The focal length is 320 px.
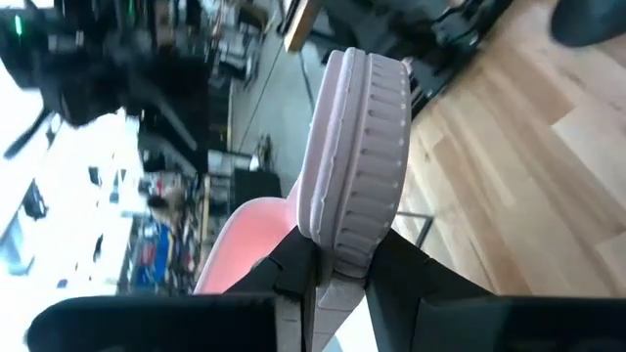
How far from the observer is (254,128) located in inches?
214.22

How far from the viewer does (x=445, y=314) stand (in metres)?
0.050

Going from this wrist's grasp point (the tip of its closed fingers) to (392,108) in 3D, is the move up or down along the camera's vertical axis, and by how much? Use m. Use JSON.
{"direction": "up", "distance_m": 0.038}

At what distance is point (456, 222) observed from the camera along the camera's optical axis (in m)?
0.514

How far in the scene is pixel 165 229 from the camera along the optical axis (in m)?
4.287

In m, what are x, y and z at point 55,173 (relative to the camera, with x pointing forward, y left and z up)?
(4.001, 3.318, 0.067)

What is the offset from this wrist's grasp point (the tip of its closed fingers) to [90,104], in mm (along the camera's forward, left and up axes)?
(120, 175, 74)

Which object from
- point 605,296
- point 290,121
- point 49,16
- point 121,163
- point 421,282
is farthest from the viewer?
point 121,163

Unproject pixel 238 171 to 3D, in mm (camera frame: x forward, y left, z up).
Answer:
(3821, 925, 86)

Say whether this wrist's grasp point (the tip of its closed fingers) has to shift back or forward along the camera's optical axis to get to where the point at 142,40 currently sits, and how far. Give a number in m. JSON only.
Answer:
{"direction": "forward", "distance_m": 0.120}

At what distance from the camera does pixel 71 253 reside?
12.908 ft

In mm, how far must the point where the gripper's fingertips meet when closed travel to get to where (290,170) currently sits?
3622

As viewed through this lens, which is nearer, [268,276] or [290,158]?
[268,276]

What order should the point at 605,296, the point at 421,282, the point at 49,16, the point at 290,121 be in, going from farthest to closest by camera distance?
the point at 290,121
the point at 605,296
the point at 49,16
the point at 421,282

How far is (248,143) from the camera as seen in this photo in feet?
18.068

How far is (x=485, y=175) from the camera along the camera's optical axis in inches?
18.85

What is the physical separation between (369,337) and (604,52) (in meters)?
0.454

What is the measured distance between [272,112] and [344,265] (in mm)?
4873

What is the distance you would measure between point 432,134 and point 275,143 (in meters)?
3.928

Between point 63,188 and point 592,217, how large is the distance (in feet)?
16.739

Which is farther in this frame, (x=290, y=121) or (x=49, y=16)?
(x=290, y=121)

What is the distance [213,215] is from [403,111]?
402.2cm

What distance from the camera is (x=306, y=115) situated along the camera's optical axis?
352.0 centimetres

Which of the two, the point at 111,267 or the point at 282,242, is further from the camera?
the point at 111,267

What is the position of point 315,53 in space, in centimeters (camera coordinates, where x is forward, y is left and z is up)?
(357.4, -0.5, 141.9)

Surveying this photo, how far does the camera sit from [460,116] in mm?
539

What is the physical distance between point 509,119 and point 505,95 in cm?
4.1
